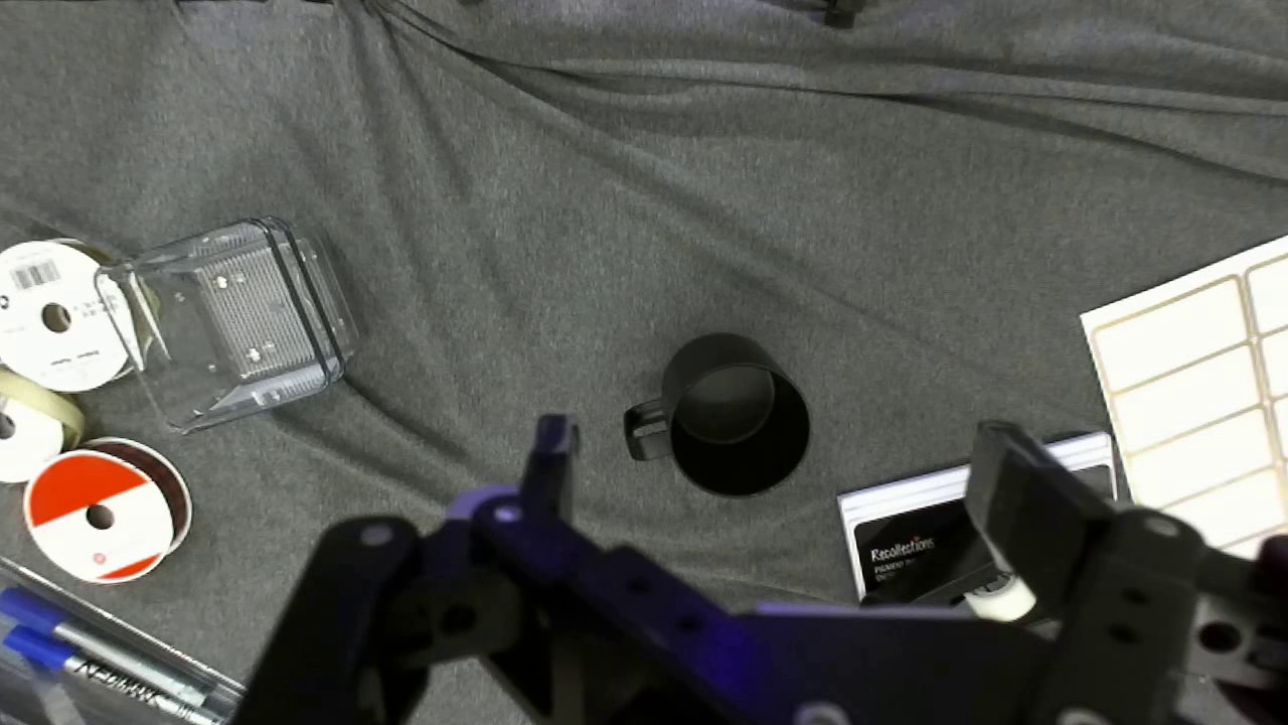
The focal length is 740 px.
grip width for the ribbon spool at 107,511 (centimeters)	10
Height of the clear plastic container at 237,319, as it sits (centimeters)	9
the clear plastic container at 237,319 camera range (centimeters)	43
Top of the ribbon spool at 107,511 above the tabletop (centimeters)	3
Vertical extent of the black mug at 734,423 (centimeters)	10
